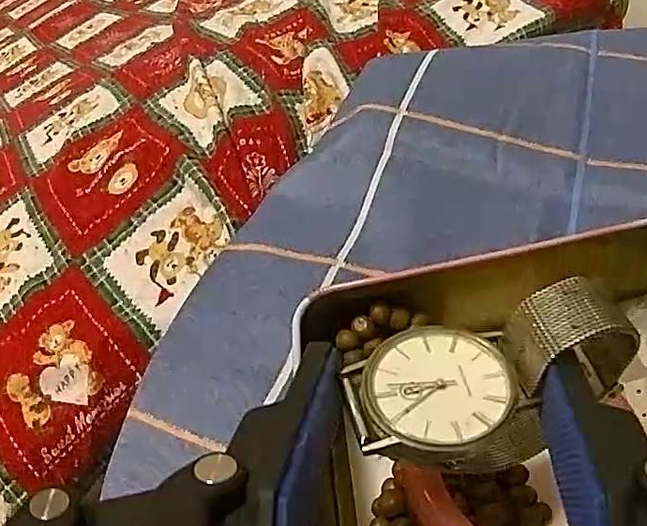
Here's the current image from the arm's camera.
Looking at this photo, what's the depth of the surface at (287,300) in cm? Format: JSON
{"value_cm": 23.1}
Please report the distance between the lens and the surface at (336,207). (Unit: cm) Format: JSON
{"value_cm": 25.8}
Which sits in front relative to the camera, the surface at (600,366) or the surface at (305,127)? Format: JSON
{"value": "surface at (600,366)"}
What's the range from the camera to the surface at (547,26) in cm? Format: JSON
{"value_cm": 38.3}
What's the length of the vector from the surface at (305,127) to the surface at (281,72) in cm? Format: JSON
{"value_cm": 5.9}
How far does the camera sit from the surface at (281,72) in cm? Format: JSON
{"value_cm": 36.5}
